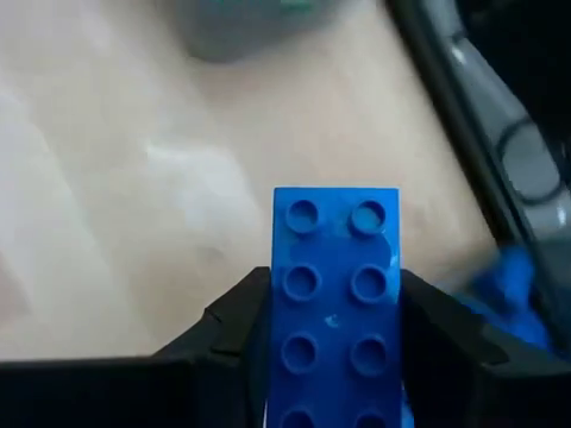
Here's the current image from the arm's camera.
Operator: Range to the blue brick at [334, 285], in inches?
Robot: 3.6 in.
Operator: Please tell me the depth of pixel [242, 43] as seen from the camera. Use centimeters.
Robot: 25.0 cm.
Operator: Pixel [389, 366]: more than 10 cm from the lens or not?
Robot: No.
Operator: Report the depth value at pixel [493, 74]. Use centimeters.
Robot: 28.8 cm.
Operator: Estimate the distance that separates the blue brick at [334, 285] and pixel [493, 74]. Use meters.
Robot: 0.277 m.
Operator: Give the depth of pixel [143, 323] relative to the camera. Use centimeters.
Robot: 22.1 cm.
